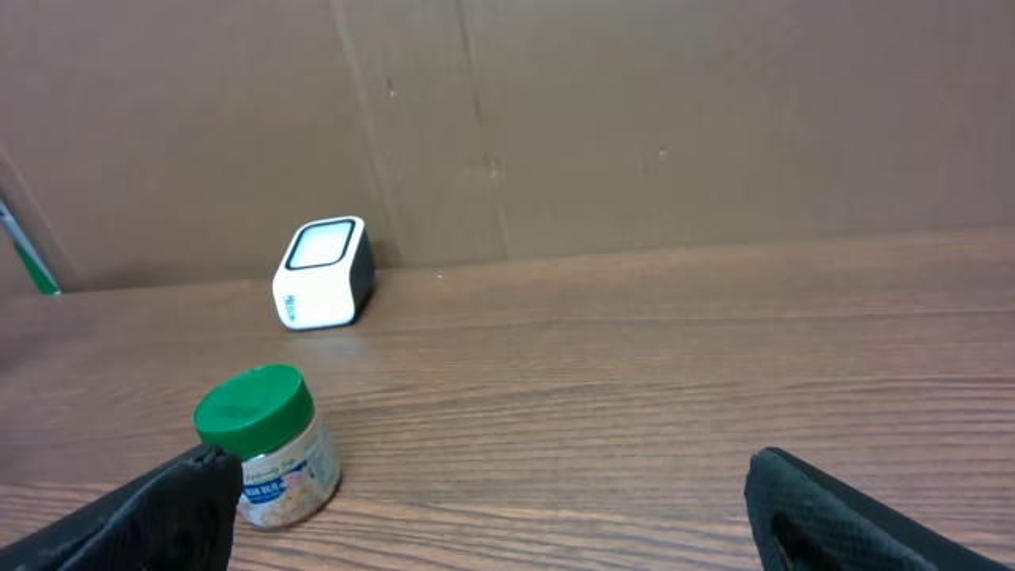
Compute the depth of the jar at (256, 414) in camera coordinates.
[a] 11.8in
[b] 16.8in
a
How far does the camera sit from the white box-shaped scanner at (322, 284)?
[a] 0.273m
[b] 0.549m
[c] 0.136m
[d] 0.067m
b
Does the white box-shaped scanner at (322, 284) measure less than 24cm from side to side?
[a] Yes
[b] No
a
